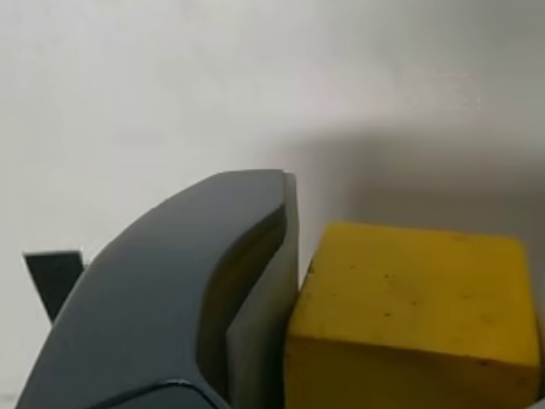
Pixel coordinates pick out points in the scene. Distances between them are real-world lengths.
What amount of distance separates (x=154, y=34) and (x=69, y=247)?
2.89 inches

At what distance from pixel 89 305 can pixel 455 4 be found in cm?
11.7

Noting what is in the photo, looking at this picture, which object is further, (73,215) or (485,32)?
(73,215)

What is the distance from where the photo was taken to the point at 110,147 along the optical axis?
0.196m

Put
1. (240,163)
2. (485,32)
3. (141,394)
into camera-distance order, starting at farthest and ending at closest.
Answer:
(240,163) > (485,32) > (141,394)

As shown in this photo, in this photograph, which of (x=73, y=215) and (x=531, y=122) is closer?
(x=531, y=122)

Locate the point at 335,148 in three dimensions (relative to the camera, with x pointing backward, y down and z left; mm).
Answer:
(-184, -14, -17)

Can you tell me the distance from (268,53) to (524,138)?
0.221 ft

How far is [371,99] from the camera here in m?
0.177

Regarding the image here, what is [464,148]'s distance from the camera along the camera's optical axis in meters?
0.178

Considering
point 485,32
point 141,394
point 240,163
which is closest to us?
point 141,394

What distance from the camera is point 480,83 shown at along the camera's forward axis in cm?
17.0

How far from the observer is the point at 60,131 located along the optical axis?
0.197 meters

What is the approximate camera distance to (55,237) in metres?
0.213

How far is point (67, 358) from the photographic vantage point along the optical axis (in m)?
0.080

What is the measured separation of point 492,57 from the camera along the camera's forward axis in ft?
0.548

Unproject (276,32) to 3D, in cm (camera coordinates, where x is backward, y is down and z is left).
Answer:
(-17.4, -4.2, -0.1)

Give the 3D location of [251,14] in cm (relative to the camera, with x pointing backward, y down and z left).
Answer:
(-17.3, -4.6, 0.5)

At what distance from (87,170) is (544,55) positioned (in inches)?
4.93

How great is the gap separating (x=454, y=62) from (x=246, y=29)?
0.052 m

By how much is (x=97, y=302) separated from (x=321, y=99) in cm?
10.5

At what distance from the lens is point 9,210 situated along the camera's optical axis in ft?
0.695
